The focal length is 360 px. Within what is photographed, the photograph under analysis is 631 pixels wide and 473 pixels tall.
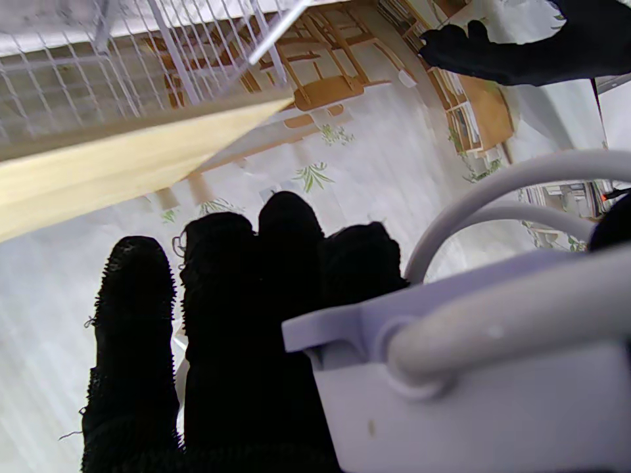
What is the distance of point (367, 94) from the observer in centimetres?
81.1

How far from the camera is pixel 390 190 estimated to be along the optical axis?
2.575 ft

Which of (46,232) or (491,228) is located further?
(491,228)

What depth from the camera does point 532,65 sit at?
1.047ft

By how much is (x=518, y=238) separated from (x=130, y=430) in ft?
3.661

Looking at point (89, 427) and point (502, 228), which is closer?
point (89, 427)

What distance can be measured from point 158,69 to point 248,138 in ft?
0.639

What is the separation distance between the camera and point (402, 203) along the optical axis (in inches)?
31.38

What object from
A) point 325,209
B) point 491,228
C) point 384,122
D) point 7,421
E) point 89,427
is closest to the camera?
point 89,427

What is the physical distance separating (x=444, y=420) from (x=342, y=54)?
879 mm

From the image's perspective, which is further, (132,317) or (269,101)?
(269,101)

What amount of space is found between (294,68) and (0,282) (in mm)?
631

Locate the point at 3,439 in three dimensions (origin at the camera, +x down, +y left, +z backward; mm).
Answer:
(281, 431, -484)

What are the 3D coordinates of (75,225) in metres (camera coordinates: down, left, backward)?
(-0.017, 0.366, -0.546)

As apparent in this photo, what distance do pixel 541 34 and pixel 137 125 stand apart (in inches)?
56.64

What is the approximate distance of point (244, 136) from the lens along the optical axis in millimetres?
671

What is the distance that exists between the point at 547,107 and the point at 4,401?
147.9 centimetres

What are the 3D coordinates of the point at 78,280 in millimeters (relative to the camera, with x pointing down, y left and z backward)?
(66, 357, -538)

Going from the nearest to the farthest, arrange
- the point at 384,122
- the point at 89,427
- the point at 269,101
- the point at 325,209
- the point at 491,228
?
the point at 89,427
the point at 269,101
the point at 325,209
the point at 384,122
the point at 491,228

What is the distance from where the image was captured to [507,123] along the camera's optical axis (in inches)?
40.72

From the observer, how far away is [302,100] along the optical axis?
738 mm

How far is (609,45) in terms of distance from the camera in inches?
11.58

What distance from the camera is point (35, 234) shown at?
1.725 feet
